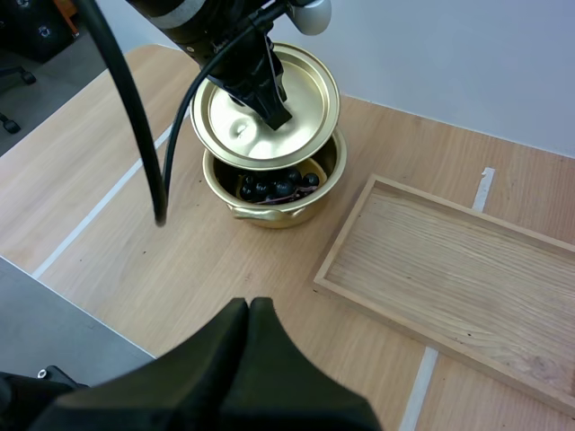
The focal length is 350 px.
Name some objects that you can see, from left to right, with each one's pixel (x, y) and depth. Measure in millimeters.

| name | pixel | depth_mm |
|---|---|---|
| gold pot | [222, 178] | 414 |
| wooden tray | [495, 296] | 354 |

